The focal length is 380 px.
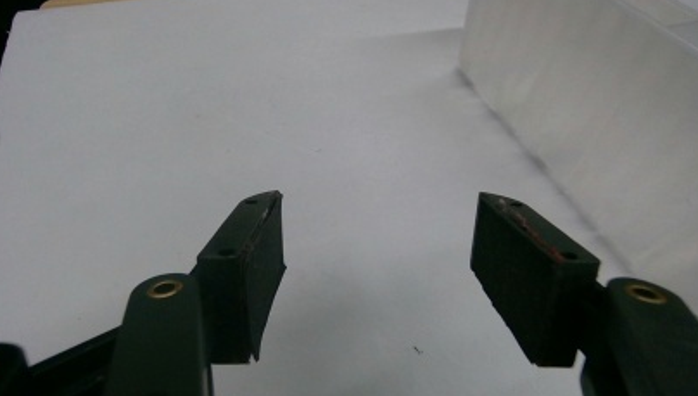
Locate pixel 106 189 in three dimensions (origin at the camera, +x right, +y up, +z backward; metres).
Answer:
(-0.129, 0.005, -0.196)

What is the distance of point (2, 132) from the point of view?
0.217 m

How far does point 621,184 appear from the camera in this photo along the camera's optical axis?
170 millimetres

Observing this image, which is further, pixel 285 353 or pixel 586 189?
pixel 586 189

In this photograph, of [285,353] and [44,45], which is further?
[44,45]

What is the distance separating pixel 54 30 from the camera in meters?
0.289

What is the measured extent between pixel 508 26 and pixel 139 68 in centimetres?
24.6

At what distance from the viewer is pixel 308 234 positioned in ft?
0.610

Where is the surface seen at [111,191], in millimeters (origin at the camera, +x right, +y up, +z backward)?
(-126, 4, -195)

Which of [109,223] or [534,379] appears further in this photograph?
[109,223]

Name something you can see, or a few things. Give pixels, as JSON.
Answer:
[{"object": "clear plastic tray", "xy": [581, 102]}]

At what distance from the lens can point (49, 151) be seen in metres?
0.210

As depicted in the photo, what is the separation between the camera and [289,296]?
0.165m

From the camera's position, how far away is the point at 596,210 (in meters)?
0.186

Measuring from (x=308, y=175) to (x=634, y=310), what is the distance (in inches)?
6.56

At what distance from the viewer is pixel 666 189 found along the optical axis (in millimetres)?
151

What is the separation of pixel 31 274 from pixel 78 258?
0.019 metres

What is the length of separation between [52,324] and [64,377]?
4.77 inches
